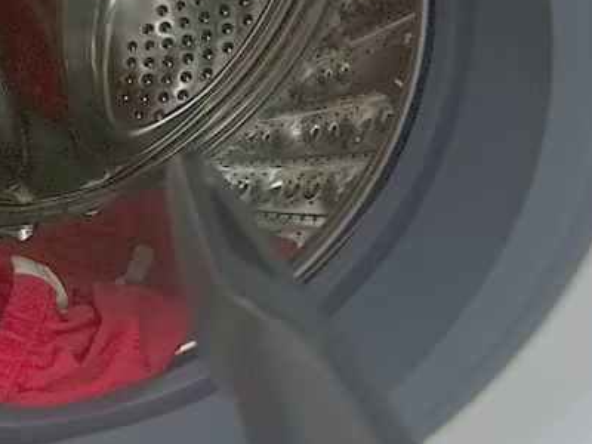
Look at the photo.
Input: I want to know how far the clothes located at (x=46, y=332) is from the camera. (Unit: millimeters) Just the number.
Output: 311
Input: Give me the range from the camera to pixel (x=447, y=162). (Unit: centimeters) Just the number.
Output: 27.2
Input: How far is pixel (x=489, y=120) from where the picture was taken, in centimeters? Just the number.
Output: 24.9
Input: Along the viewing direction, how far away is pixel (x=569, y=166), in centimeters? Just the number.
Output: 23.6
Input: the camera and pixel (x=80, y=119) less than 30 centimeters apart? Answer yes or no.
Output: No
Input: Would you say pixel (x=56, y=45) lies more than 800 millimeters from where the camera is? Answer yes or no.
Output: No
